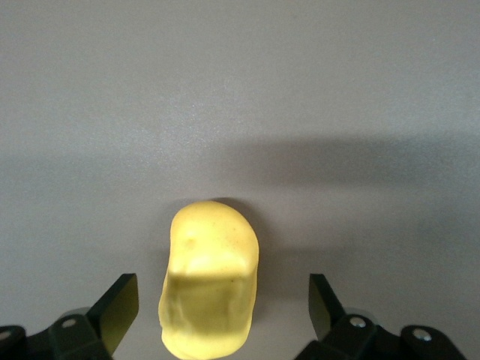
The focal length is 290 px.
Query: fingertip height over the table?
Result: approximately 2.6 centimeters
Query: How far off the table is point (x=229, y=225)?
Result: approximately 3.3 centimeters
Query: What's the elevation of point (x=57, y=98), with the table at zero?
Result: approximately 0.0 centimeters
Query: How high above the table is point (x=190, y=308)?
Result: approximately 4.2 centimeters
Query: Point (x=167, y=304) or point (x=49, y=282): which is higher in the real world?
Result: point (x=167, y=304)
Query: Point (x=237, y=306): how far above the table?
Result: approximately 3.9 centimeters
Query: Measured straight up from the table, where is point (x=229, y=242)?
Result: approximately 3.9 centimeters
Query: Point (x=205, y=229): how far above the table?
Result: approximately 3.8 centimeters
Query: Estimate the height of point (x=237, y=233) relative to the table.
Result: approximately 3.4 centimeters
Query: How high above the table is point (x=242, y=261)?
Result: approximately 3.9 centimeters
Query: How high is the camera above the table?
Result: approximately 18.2 centimeters
